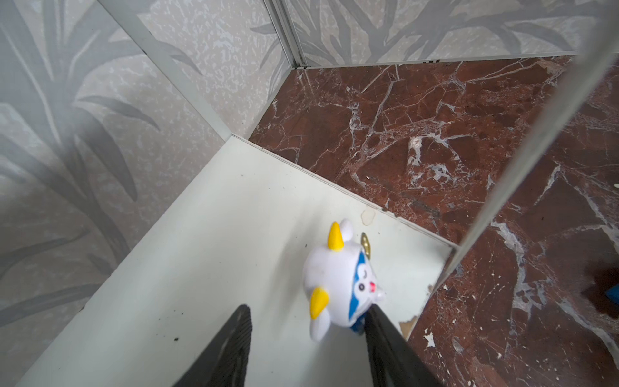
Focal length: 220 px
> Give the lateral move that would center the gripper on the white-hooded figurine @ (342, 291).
right 0.5 in
